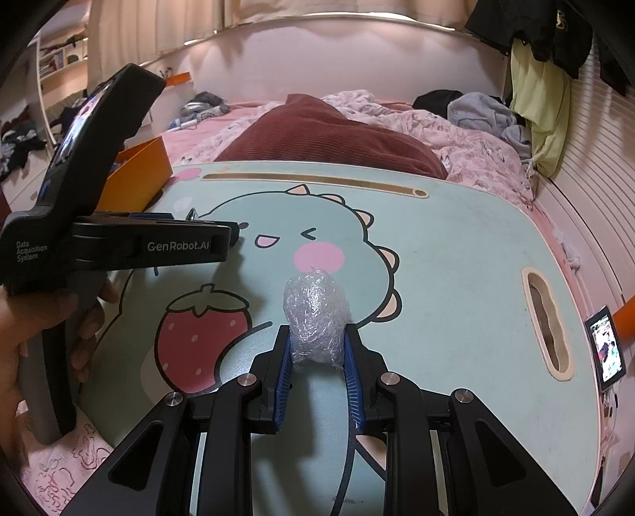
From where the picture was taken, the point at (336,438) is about 91 millimetres away.
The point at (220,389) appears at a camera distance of 67 millimetres.
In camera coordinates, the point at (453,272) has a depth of 160 millimetres.
